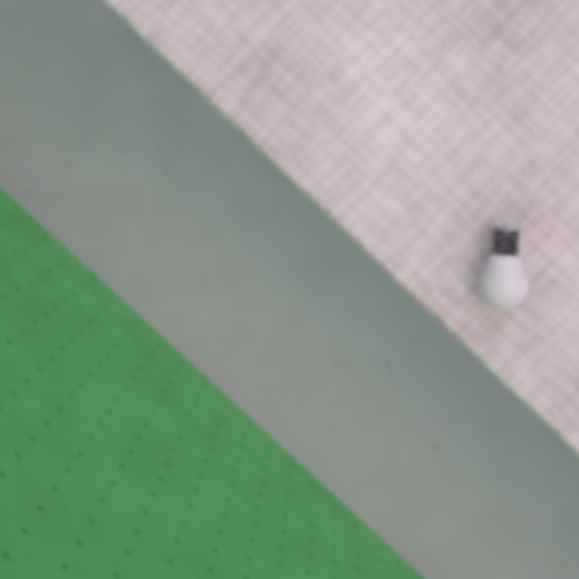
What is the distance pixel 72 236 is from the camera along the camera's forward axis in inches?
44.99

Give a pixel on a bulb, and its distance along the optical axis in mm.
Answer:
[504, 271], 390 mm

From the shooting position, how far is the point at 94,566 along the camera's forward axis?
0.682 metres

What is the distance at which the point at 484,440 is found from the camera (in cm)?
116.9

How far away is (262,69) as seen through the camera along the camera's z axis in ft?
1.299
